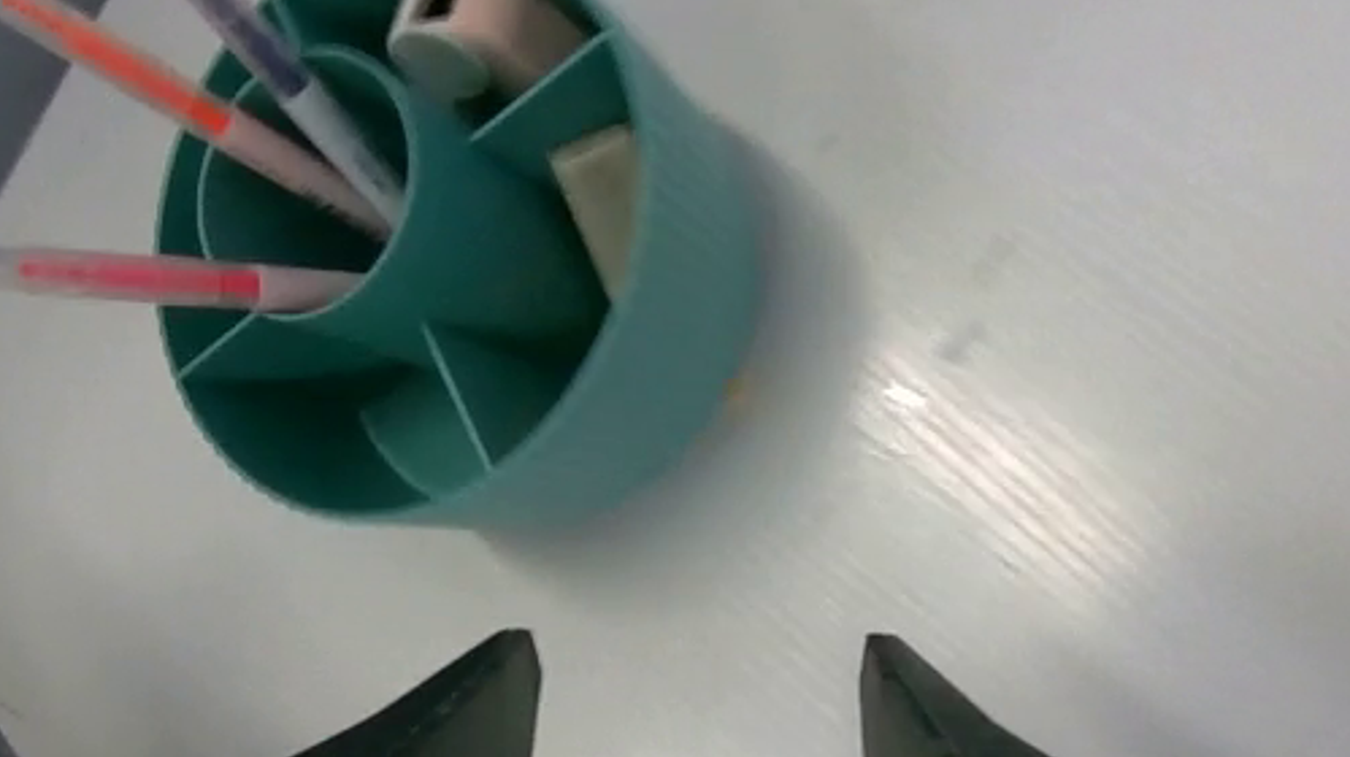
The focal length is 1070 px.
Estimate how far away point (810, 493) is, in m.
0.31
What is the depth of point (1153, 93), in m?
0.28
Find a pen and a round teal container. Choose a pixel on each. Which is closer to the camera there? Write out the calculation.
Pen: at (244, 31), depth ≈ 22.5 cm
Round teal container: at (474, 387), depth ≈ 25.3 cm
Depths: 22.5 < 25.3
Closer to the camera: pen
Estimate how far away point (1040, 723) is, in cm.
28.5
